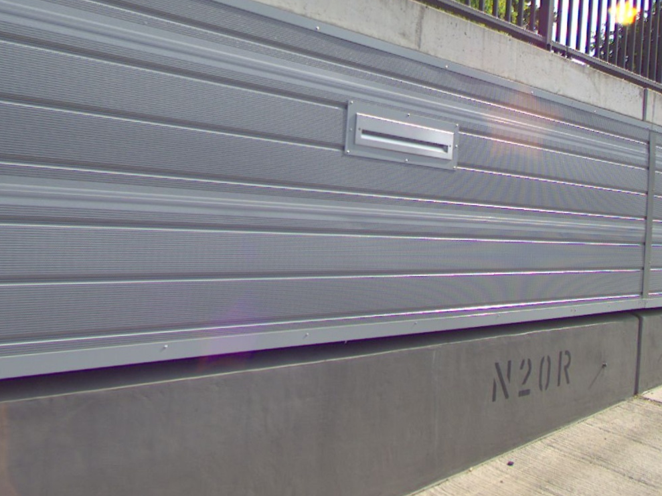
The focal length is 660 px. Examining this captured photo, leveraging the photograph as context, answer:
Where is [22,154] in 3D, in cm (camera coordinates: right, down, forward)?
(-91, -26, 193)

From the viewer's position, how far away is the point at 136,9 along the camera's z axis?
2.08m

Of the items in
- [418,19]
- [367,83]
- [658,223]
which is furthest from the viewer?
[658,223]

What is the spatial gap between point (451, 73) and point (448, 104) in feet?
0.48

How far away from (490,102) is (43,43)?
2.22 metres

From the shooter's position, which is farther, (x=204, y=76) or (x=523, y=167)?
(x=523, y=167)

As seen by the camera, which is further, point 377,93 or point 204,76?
point 377,93

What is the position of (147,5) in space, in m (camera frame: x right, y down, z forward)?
(-0.60, -0.77, 2.12)

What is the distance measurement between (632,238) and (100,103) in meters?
3.69

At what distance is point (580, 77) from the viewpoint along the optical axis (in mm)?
4026

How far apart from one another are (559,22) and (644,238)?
161cm

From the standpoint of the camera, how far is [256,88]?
2.44 m

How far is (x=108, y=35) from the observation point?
206cm

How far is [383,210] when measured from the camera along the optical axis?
2920mm

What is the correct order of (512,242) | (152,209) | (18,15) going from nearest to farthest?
(18,15) < (152,209) < (512,242)

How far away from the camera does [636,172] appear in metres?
4.44

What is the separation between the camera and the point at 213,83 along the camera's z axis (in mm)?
2326

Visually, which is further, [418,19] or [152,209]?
[418,19]

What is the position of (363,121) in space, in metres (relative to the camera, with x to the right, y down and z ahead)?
(0.14, -0.52, 2.77)

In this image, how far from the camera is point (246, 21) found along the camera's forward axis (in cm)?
237

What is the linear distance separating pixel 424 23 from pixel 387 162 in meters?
0.69

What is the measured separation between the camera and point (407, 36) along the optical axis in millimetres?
3013

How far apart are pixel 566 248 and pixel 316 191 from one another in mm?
1950
